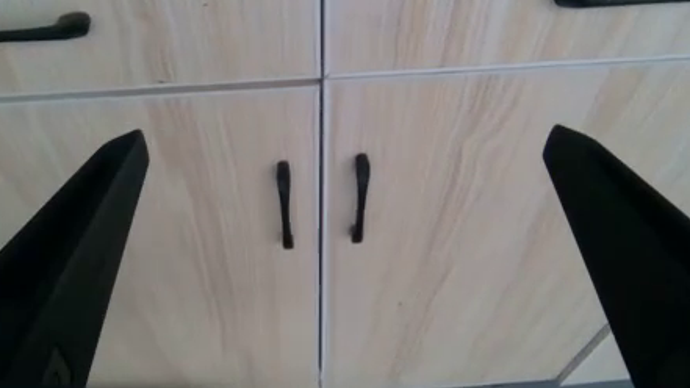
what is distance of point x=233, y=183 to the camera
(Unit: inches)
About 16.3 in
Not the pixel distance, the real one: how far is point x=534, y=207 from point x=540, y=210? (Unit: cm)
About 1.3 cm
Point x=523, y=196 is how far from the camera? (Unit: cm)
About 50.1 cm
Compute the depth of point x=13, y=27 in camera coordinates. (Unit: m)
About 0.276 m
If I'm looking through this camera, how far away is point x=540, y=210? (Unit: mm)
About 528 mm
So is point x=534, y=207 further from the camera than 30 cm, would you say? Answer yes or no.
Yes
